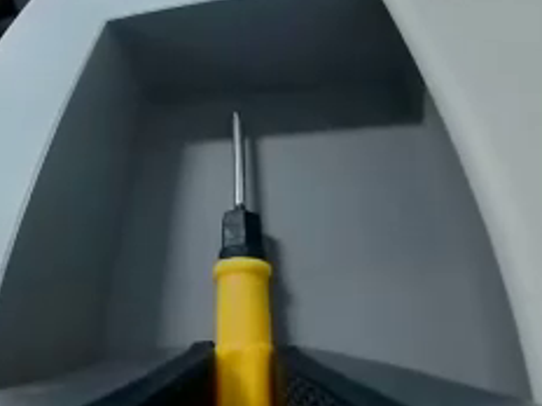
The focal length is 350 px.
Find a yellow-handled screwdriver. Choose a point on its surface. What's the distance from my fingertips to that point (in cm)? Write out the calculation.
Where the fingertips would meet: at (224, 349), depth ≈ 10.7 cm
Yellow-handled screwdriver: at (244, 365), depth ≈ 10.2 cm
Forward = object depth - fingertip depth = 10.2 - 10.7 = -0.5 cm
Right of the fingertips ≈ 0.6 cm
Down from the fingertips ≈ 0.3 cm
Distance = sqrt(forward^2 + right^2 + down^2) = sqrt((-0.5)^2 + 0.6^2 + 0.3^2) = 0.8 cm
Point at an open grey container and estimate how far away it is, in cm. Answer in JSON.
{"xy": [405, 260], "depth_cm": 12.3}
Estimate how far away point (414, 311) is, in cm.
11.2
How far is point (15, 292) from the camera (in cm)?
8.6
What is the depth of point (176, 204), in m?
0.150
